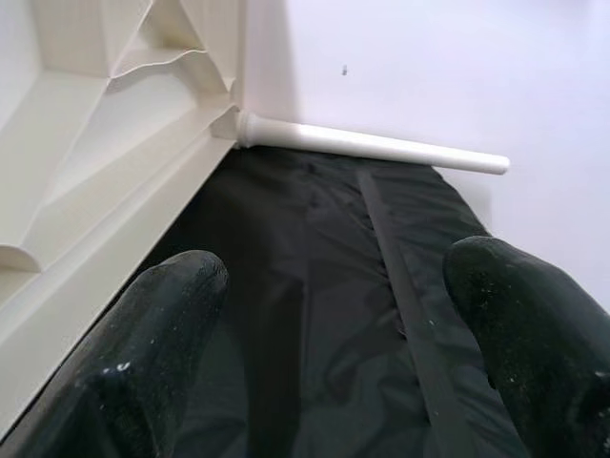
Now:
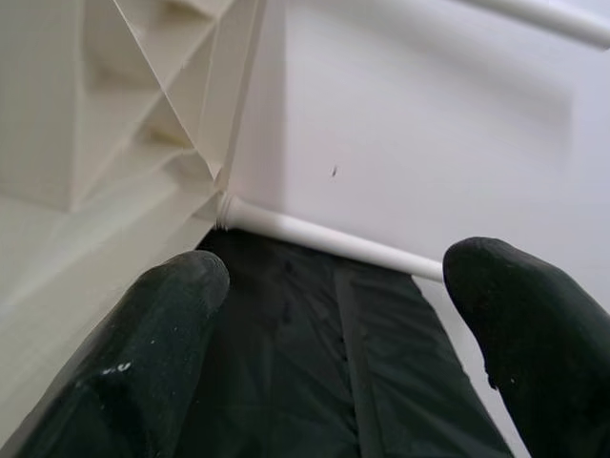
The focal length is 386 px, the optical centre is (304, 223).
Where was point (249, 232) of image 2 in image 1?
[270, 146]
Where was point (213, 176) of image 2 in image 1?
[227, 87]
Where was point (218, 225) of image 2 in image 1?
[239, 144]
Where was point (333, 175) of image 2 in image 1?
[343, 73]
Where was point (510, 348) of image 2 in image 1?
on the gripper
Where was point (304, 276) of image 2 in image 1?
[327, 175]
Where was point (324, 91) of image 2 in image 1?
out of view
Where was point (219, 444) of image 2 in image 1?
[269, 287]
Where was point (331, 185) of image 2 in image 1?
[341, 84]
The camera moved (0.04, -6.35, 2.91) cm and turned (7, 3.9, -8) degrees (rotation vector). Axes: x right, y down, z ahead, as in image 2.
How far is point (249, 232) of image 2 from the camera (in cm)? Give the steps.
Same point in image 1: (270, 146)
Lens distortion: small
Without the rotation = (270, 146) rotated by (-7, -3.9, 8) degrees = (252, 188)
Disparity in y = 188 − 232 = -44 px
Pixels from centre = 188 − 223 = -35 px
Depth = (focal length × move down − pixels from centre × move ahead) / disparity = (386 × (-6.35) − (-35) × 2.91) / (-44) = (-2451.1 − (-101.85)) / (-44) = -2349.25 / (-44) = 53.4 cm
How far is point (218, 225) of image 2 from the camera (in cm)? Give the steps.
Same point in image 1: (239, 144)
Lens distortion: small
Without the rotation = (239, 144) rotated by (-7, -3.9, 8) degrees = (222, 181)
Disparity in y = 181 − 225 = -44 px
Pixels from centre = 181 − 223 = -42 px
Depth = (focal length × move down − pixels from centre × move ahead) / disparity = (386 × (-6.35) − (-42) × 2.91) / (-44) = (-2451.1 − (-122.22)) / (-44) = -2328.88 / (-44) = 52.9 cm
